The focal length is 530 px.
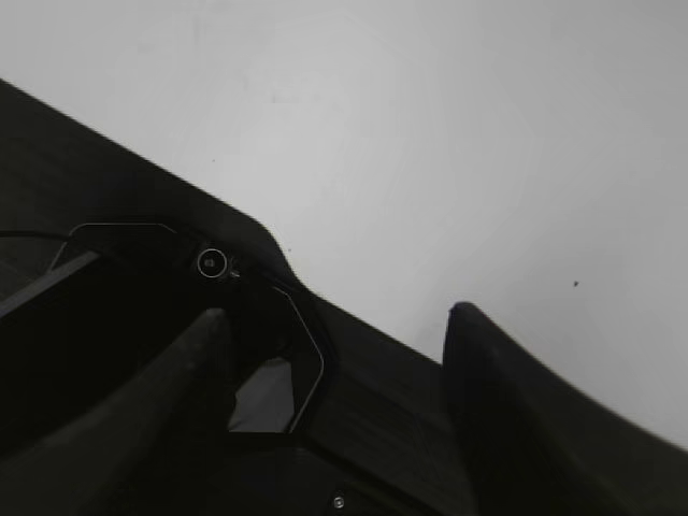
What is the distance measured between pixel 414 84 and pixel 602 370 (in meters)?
0.22

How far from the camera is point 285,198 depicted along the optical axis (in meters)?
0.35

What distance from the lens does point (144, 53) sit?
0.35 meters

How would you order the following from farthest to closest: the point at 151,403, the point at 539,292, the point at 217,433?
1. the point at 539,292
2. the point at 217,433
3. the point at 151,403

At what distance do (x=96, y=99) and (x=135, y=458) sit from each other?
0.34 m

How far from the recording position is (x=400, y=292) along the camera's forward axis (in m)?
0.34

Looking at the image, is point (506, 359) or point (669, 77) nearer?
point (506, 359)

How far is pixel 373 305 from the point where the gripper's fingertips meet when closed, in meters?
0.23

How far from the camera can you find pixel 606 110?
34.7cm

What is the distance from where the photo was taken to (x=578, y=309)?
1.123 ft

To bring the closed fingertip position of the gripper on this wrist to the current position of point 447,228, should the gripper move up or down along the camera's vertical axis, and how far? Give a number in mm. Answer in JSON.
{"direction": "up", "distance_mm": 32}

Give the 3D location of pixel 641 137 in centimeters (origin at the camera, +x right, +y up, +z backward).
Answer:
(19.2, 6.6, -34.6)

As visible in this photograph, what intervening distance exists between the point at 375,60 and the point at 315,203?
103mm

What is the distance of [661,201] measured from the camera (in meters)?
0.34

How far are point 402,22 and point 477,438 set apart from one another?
0.31 meters

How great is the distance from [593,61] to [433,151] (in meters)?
0.12

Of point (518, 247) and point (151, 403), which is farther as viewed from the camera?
point (518, 247)

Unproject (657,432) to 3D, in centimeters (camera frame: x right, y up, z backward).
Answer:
(19.8, -12.4, -33.8)

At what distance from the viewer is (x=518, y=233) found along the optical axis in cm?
34.5

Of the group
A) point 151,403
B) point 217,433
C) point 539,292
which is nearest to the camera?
point 151,403

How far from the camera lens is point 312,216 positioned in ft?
1.14

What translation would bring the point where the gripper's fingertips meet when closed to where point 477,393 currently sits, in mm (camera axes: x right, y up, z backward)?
(26, -4, 22)

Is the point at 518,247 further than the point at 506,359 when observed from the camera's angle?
Yes

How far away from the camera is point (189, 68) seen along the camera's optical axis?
352 millimetres

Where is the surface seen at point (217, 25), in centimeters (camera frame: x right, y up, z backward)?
(-8.5, 14.1, -35.2)

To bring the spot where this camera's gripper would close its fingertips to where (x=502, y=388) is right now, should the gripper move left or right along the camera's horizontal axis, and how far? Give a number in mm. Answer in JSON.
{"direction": "right", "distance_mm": 27}

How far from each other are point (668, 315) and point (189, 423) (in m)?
0.34
